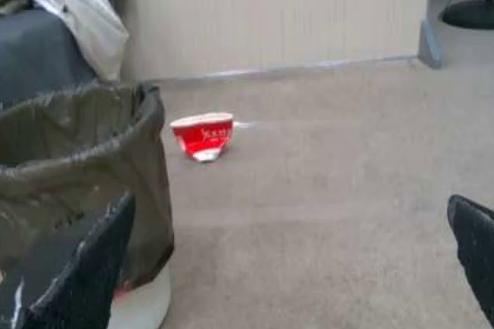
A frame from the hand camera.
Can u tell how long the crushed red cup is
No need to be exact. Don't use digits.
fourteen centimetres
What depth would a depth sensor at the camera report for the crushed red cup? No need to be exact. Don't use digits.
ninety-five centimetres
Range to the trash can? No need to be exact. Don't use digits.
thirty-eight centimetres
